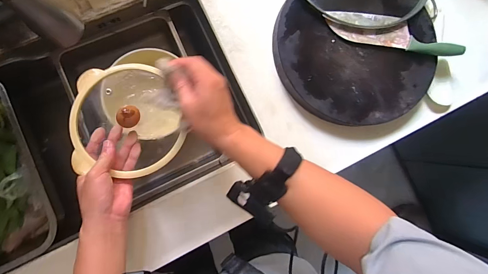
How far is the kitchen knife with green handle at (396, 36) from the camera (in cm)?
55.3
